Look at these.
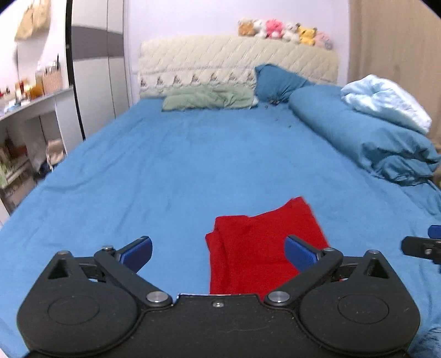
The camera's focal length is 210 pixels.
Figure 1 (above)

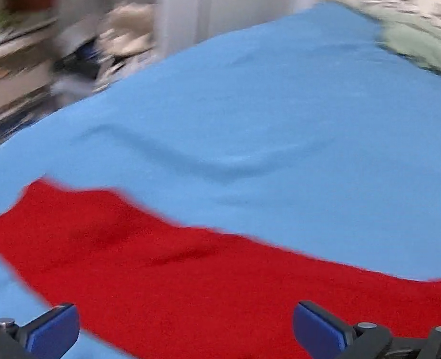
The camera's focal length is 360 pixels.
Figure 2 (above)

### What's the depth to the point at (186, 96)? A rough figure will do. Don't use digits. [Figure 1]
One thousand three hundred fourteen millimetres.

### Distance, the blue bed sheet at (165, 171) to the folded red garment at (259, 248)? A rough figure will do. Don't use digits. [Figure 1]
Four hundred seven millimetres.

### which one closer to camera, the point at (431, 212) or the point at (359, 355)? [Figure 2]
The point at (359, 355).

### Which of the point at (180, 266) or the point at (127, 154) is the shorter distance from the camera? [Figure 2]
The point at (180, 266).

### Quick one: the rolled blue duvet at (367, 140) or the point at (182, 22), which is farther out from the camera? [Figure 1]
The point at (182, 22).

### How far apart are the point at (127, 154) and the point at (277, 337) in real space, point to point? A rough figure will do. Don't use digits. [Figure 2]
Two hundred thirty-two millimetres.

